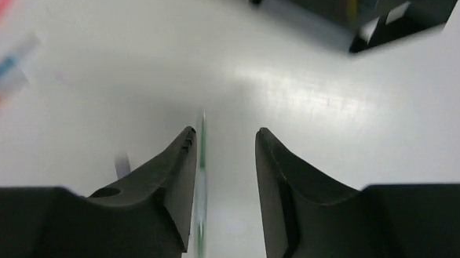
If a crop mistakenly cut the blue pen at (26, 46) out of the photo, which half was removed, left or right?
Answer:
left
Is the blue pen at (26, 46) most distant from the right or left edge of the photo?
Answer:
right
